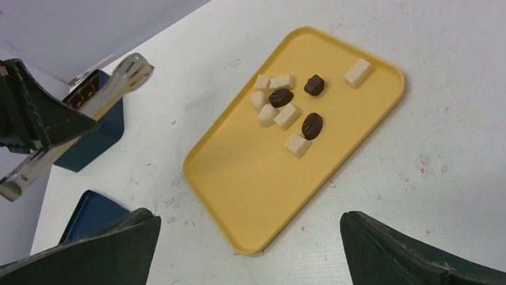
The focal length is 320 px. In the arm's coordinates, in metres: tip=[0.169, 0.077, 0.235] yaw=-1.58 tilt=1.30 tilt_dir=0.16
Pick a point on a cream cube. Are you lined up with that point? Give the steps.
Cream cube: at (361, 70)
Going straight down, the gripper lands at: (369, 262)
Offset right in the image ≈ 0.023 m, ignoring height (the point only appears left of the landing spot because of the viewpoint)
Offset up in the image ≈ 0.233 m
Image right, in the arm's axes = (cos(yaw), sin(yaw)) = (cos(-1.58), sin(-1.58)) = (-0.009, -1.000)
Image up, in the arm's axes = (-sin(yaw), cos(yaw)) = (1.000, -0.009)
Move = offset right × image right + offset up × image up = 0.023 × (-0.009, -1.000) + 0.233 × (1.000, -0.009) = (0.233, -0.025) m
New position = tip + move = (0.169, 0.077) + (0.233, -0.025) = (0.402, 0.052) m
Length of the move = √(0.233² + (-0.025)²) = 0.234 m
Lined up (within 0.02 m)? 0.234 ≥ 0.02, so no
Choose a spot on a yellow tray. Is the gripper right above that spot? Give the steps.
Yellow tray: at (253, 183)
Going straight down, the gripper lands at: (369, 262)
Offset right in the image ≈ -0.147 m
Offset up in the image ≈ 0.120 m
Image right, in the arm's axes = (cos(yaw), sin(yaw)) = (cos(-1.58), sin(-1.58)) = (-0.009, -1.000)
Image up, in the arm's axes = (-sin(yaw), cos(yaw)) = (1.000, -0.009)
Move = offset right × image right + offset up × image up = -0.147 × (-0.009, -1.000) + 0.120 × (1.000, -0.009) = (0.121, 0.146) m
New position = tip + move = (0.169, 0.077) + (0.121, 0.146) = (0.290, 0.223) m
Length of the move = √(0.121² + 0.146²) = 0.190 m
Lined up (within 0.02 m)? 0.190 ≥ 0.02, so no
